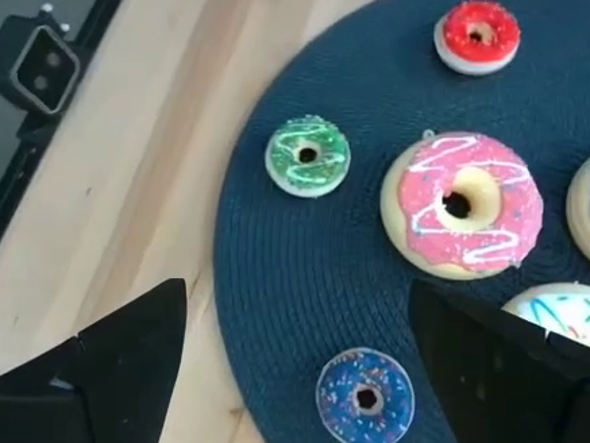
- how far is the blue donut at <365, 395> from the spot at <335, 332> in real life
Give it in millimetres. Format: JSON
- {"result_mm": 36}
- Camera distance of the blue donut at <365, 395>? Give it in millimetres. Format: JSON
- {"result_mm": 233}
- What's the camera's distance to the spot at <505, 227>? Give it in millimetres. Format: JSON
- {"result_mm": 234}
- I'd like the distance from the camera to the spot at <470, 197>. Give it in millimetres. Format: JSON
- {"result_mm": 251}
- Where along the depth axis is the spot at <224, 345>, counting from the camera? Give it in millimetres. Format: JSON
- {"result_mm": 248}
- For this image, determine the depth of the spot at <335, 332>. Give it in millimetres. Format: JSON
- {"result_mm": 250}
